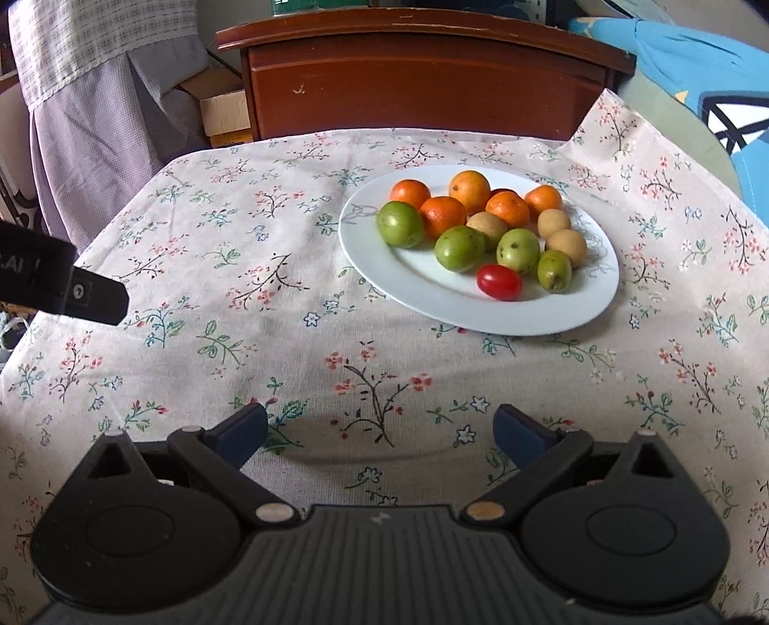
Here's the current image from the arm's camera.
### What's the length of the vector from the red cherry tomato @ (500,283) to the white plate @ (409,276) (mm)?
about 54 millimeters

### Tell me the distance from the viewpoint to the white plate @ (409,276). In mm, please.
about 211 millimeters

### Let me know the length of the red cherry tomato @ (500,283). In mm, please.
about 28 millimeters

